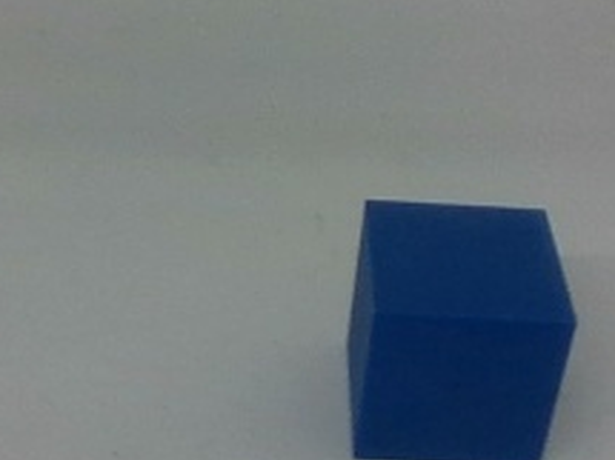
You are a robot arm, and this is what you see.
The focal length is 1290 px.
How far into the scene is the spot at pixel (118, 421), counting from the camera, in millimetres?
338 mm

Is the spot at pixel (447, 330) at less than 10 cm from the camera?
No

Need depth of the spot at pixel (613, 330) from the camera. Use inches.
15.4 in

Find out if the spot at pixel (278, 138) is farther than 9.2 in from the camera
Yes

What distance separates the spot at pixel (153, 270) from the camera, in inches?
15.6 in

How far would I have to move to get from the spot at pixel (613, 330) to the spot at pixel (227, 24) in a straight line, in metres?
0.235 m

